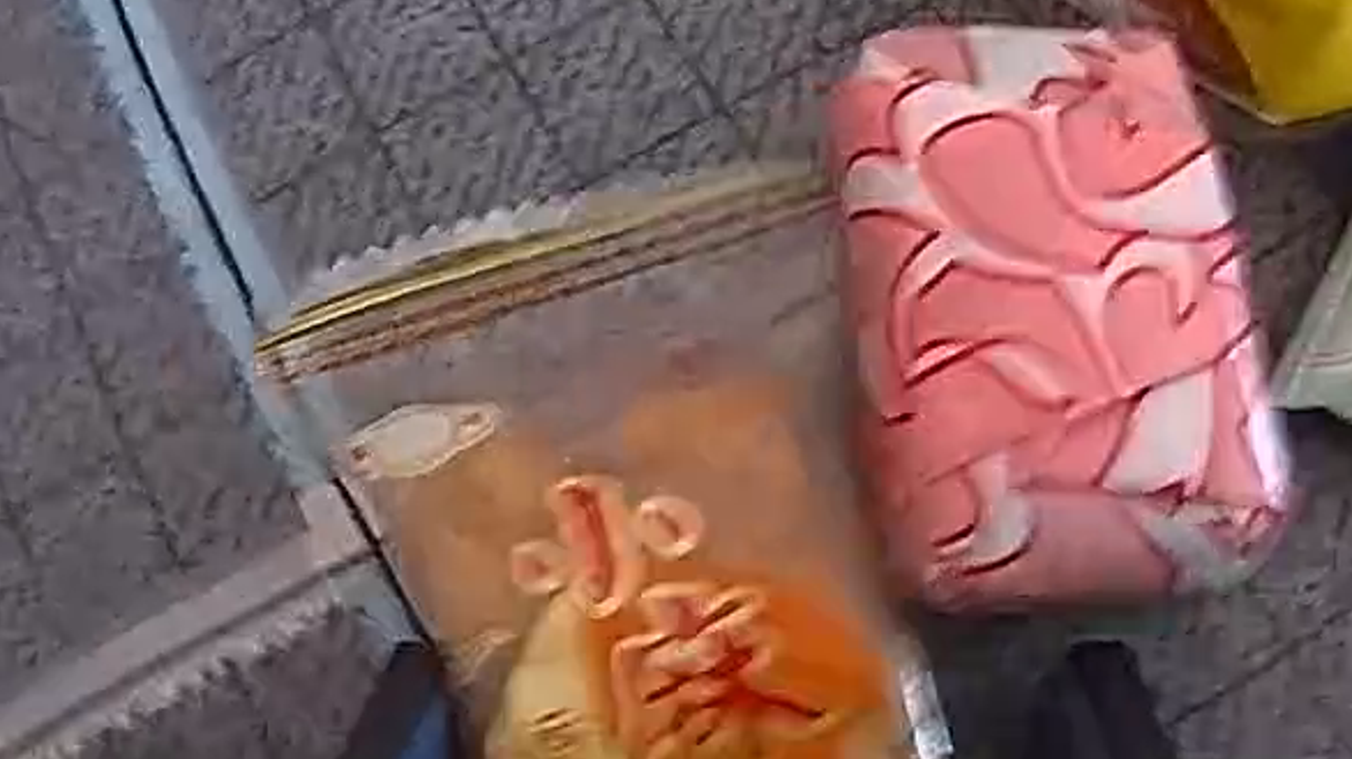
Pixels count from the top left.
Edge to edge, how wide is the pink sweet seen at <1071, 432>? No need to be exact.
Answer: 3 cm
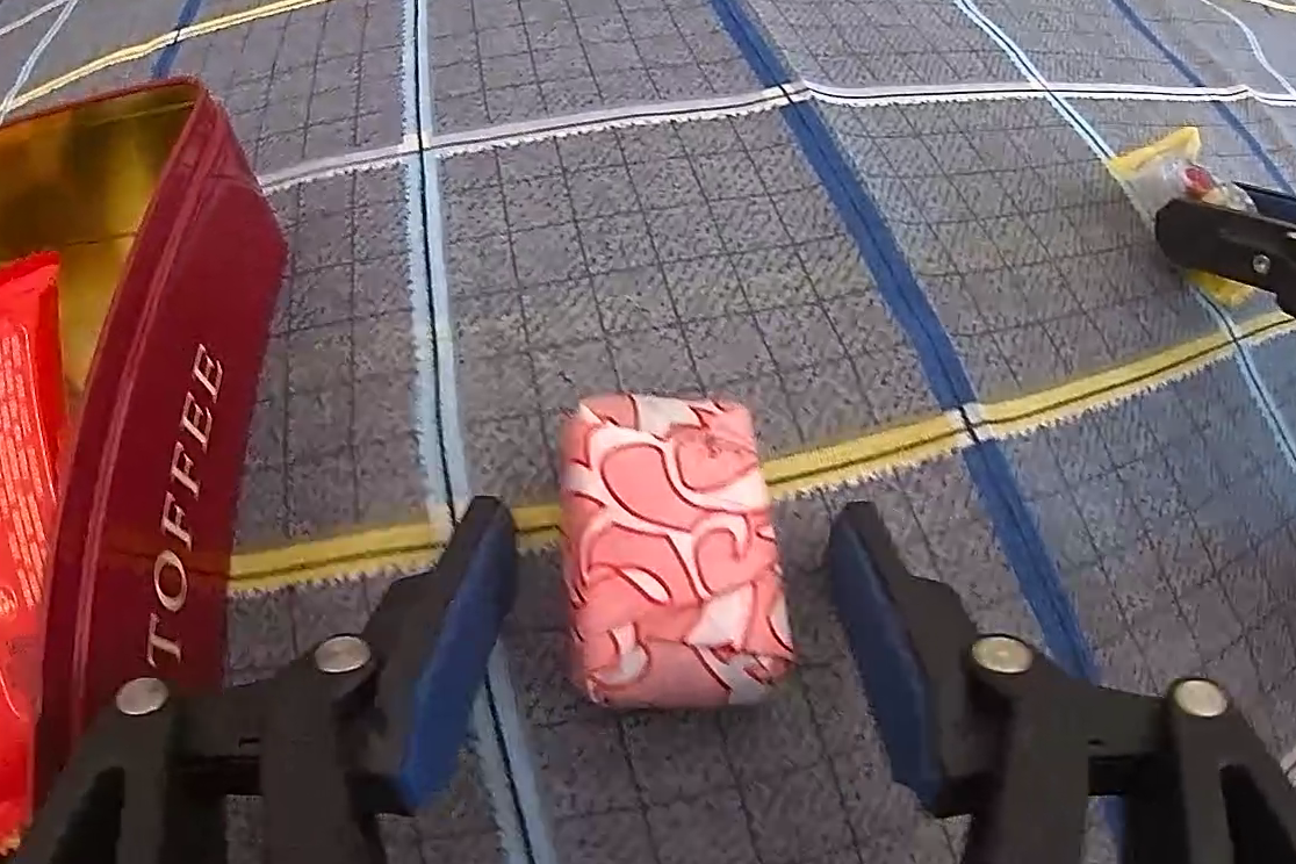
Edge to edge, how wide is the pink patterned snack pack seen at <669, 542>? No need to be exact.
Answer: 3 cm
